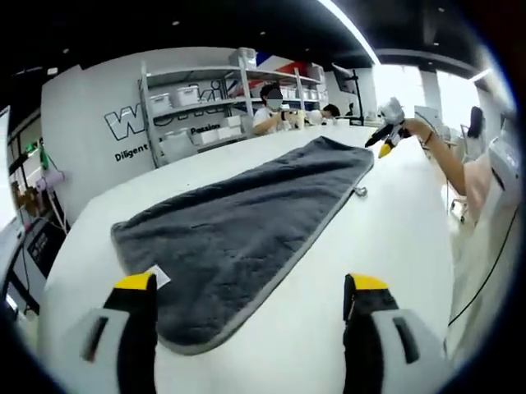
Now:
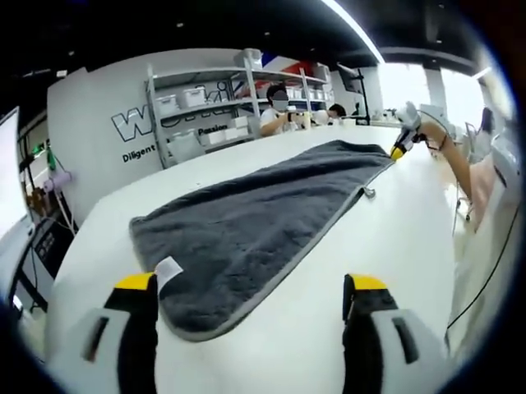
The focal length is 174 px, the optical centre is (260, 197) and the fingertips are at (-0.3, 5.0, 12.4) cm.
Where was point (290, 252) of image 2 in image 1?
[282, 257]
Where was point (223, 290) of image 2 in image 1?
[214, 300]
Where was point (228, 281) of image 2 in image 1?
[218, 290]
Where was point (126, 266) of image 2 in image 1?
[114, 272]
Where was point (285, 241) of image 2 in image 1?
[276, 246]
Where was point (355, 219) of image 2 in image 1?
[347, 219]
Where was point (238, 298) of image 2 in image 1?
[230, 308]
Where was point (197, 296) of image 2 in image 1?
[186, 307]
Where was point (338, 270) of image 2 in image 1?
[333, 273]
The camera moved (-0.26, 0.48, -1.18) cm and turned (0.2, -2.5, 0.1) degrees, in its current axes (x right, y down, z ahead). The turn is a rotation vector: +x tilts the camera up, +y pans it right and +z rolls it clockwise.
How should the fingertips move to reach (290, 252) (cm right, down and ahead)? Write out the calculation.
Same point in image 1: (282, 257)
Lens distortion: small
Corrected for the turn = (282, 257) rotated by (-0.2, 2.5, -0.1) degrees = (290, 258)
Shift in y = 258 - 252 = 6 px, too small to triangulate
Depth ≈ 18.9 cm
Right of the camera ≈ 3.4 cm
Down from the camera ≈ 6.2 cm
From the fingertips = (right, down, depth) - fingertips = (3.4, 6.2, 18.9) - (-0.3, 5.0, 12.4) = (3.7, 1.2, 6.5) cm
Would closing now pinch that exact spot? no
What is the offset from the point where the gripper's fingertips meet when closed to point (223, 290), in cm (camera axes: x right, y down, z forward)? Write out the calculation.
Same point in image 1: (214, 300)
Lens distortion: too large to triangulate
Depth ≈ 15.0 cm
Right of the camera ≈ -3.6 cm
Down from the camera ≈ 9.1 cm
From the fingertips = (right, down, depth) - fingertips = (-3.6, 9.1, 15.0) - (-0.3, 5.0, 12.4) = (-3.3, 4.1, 2.6) cm
Would closing now pinch that exact spot? no
